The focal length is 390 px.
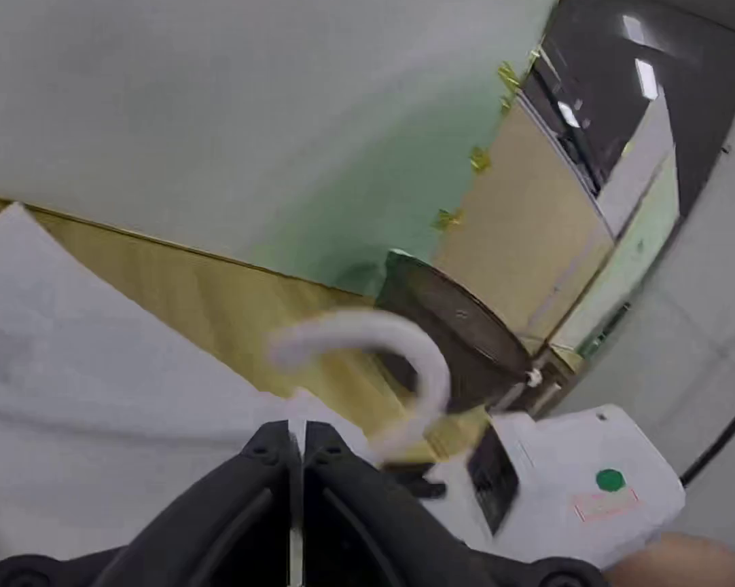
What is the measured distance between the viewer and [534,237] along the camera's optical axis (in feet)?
4.399

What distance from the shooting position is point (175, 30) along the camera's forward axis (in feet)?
1.352

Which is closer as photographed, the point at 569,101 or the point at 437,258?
the point at 437,258

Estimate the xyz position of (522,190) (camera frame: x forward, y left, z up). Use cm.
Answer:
(114.7, -50.0, 31.5)

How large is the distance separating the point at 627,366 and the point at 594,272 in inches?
47.34

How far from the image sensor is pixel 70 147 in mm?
408

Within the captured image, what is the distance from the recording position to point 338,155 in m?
0.696

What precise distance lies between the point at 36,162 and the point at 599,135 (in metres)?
6.840

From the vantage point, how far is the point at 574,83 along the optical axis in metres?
5.139

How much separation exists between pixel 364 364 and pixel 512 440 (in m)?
0.528

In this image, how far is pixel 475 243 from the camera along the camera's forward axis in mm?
1152

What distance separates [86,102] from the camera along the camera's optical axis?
39.1 cm

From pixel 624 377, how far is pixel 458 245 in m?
0.596

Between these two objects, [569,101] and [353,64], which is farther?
[569,101]

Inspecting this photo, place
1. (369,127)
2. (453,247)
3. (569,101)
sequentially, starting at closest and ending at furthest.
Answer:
(369,127)
(453,247)
(569,101)

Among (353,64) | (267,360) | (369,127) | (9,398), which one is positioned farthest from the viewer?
(369,127)

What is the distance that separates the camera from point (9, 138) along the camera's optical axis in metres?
0.340

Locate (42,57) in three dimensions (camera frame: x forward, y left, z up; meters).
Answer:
(0.316, 0.418, 0.315)

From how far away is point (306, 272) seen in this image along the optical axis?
0.803 meters

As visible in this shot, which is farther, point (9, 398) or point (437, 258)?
point (437, 258)

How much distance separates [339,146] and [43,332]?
578mm

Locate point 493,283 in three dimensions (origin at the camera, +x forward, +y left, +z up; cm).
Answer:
(136.2, -45.7, 3.0)

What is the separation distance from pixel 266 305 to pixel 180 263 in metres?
0.161
